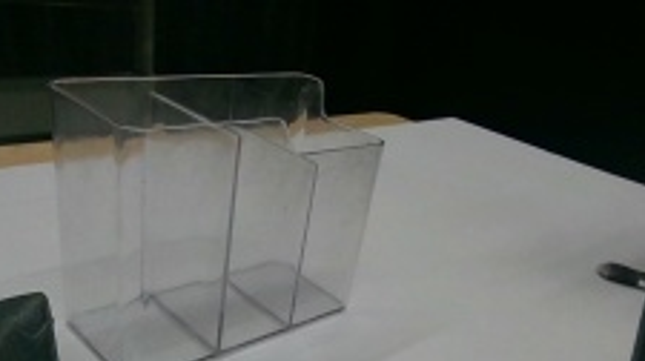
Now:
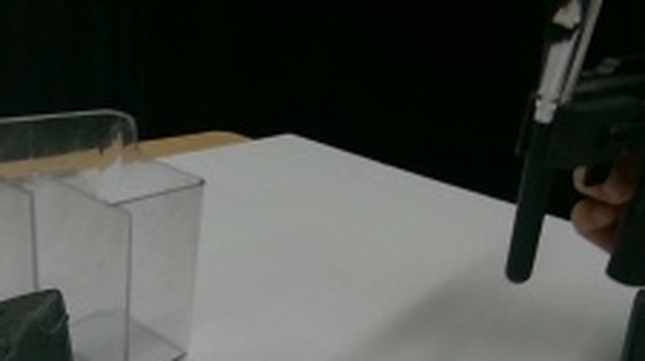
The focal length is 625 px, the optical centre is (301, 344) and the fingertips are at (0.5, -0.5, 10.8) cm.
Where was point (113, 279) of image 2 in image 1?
[293, 227]
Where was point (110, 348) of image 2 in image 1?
[279, 292]
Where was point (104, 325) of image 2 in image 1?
[277, 272]
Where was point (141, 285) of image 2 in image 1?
[315, 237]
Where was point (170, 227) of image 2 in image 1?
[348, 184]
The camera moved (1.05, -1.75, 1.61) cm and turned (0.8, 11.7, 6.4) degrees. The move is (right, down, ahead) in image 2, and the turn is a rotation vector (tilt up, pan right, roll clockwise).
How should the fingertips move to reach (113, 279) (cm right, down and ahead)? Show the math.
Match in image 1: (293, 227)
Lens distortion: small
Corrected for the turn = (293, 227) rotated by (-0.8, -11.7, -6.4) degrees = (151, 242)
Disparity in x = 151 − 113 = 38 px
Pixels from centre = 151 − 301 = -150 px
Depth = (focal length × move right − pixels from centre × move ahead) ÷ disparity = (625 × 1.05 − (-150) × 1.61) ÷ 38 = (656.25 − (-241.5)) ÷ 38 = 897.75 ÷ 38 = 23.6 cm
Right of the camera = (x − centre x) × depth ÷ focal length = (113 − 301) × 23.6 ÷ 625 = -7.1 cm
Down from the camera = (y − centre y) × depth ÷ focal length = (279 − 344) × 23.6 ÷ 625 = -2.5 cm
Offset = (right, down, depth) − fingertips = (-7.1, -2.5, 23.6) − (0.5, -0.5, 10.8) = (-7.6, -2.0, 12.8) cm
Would closing now pinch that exact spot? no
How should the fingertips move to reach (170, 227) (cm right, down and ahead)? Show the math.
Match in image 1: (348, 184)
Lens distortion: small
Corrected for the turn = (348, 184) rotated by (-0.8, -11.7, -6.4) degrees = (202, 195)
Disparity in x = 202 − 170 = 32 px
Pixels from centre = 202 − 301 = -99 px
Depth = (focal length × move right − pixels from centre × move ahead) ÷ disparity = (625 × 1.05 − (-99) × 1.61) ÷ 32 = (656.25 − (-159.39)) ÷ 32 = 815.64 ÷ 32 = 25.5 cm
Right of the camera = (x − centre x) × depth ÷ focal length = (170 − 301) × 25.5 ÷ 625 = -5.3 cm
Down from the camera = (y − centre y) × depth ÷ focal length = (227 − 344) × 25.5 ÷ 625 = -4.8 cm
Offset = (right, down, depth) − fingertips = (-5.3, -4.8, 25.5) − (0.5, -0.5, 10.8) = (-5.8, -4.3, 14.7) cm
Would closing now pinch that exact spot? no
